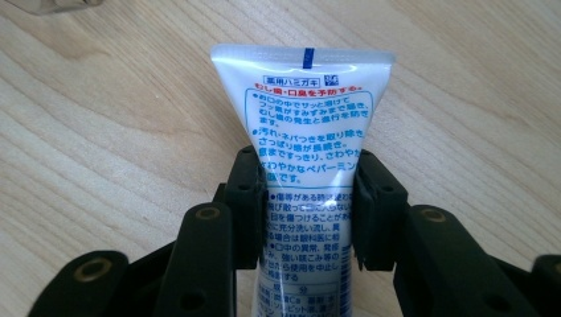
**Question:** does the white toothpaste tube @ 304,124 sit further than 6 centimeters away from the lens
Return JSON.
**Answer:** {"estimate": true}

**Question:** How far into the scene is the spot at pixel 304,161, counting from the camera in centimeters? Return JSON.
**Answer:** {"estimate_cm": 8.4}

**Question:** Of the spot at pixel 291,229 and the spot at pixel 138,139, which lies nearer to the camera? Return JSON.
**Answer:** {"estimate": "spot at pixel 291,229"}

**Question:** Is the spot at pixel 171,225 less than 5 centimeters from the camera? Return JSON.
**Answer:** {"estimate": false}

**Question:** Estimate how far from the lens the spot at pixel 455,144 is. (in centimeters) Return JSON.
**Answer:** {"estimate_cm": 12.7}

